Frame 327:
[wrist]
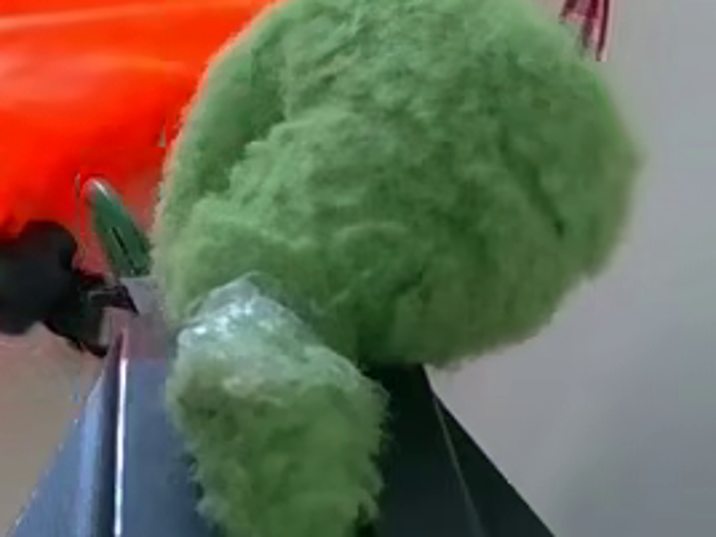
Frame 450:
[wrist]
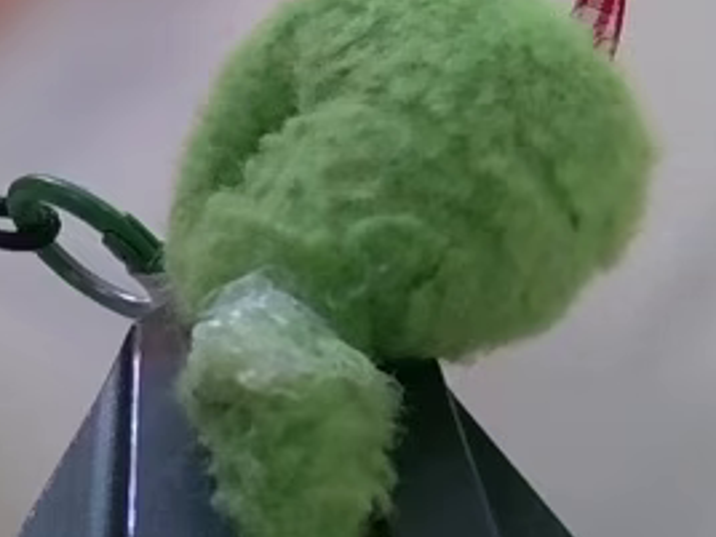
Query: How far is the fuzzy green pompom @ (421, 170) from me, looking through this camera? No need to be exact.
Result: 75 millimeters
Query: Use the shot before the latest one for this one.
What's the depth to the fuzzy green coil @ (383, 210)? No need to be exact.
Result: 76 millimeters
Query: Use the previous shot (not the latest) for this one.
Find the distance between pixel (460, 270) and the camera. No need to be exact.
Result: 78 millimeters
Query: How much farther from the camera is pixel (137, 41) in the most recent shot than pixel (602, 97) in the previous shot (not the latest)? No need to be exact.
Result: 113 millimeters
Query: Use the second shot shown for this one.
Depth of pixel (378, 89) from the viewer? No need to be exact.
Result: 78 millimeters
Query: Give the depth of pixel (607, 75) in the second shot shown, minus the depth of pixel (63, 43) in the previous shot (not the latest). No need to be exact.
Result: -133 millimeters
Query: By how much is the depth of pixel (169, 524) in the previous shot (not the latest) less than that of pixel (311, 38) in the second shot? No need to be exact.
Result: 20 millimeters
